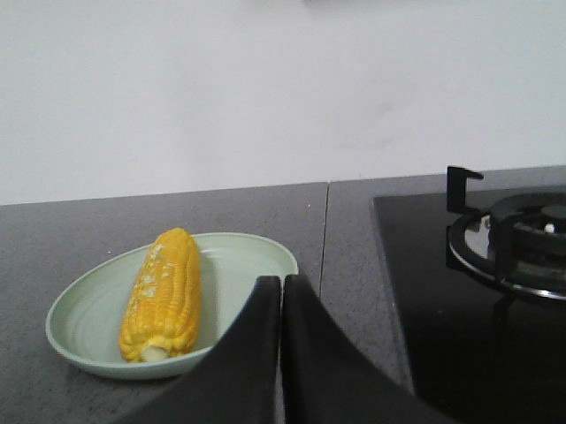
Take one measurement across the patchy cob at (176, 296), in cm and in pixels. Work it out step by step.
Actual size ≈ 5.0 cm
Endpoints: (131, 293), (201, 299)
Apparent size = √((201 − 131)² + (299 − 293)²) = 70 px
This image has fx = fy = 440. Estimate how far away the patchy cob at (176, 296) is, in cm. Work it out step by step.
Distance = focal length × actual size / apparent size = 440 × 5.0 / 70 = 31.4 cm
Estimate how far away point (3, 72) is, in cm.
67.8
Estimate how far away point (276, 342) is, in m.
0.087
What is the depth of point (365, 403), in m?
0.063
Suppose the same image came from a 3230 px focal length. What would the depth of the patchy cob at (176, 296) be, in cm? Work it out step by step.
Distance = focal length × actual size / apparent size = 3230 × 5.0 / 70 = 230.7 cm
